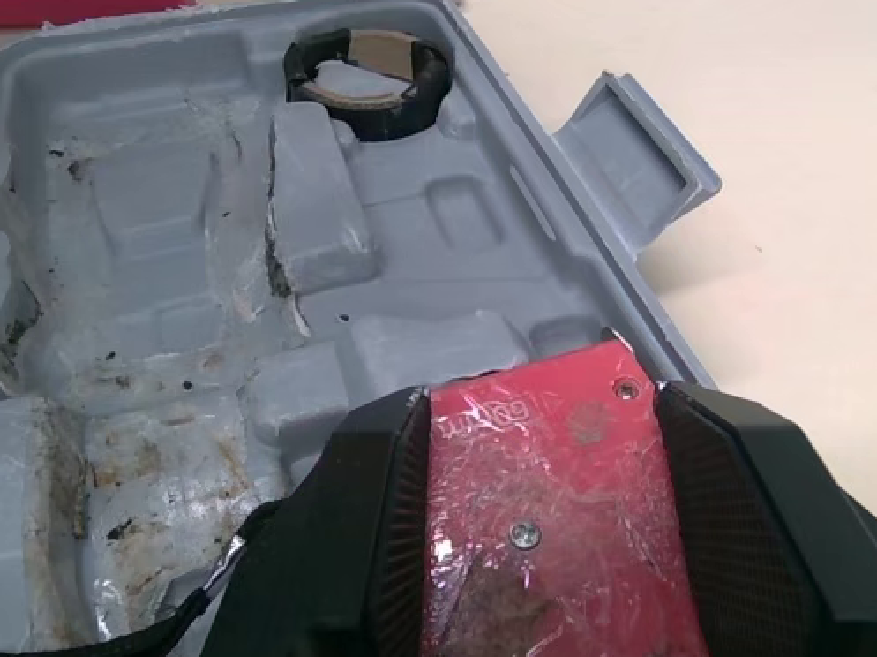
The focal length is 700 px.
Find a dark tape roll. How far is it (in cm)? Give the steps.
Position in the image: (404, 57)
Opposite edges: (286, 85), (450, 85)
Span in the image = 450 - 286 = 164 px
Real span ≈ 4.2 cm
Distance = focal length · real span / span in the image = 700 · 4.2 / 164 = 17.9 cm
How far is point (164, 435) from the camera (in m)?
0.123
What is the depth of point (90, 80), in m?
0.182
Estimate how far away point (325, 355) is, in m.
0.126
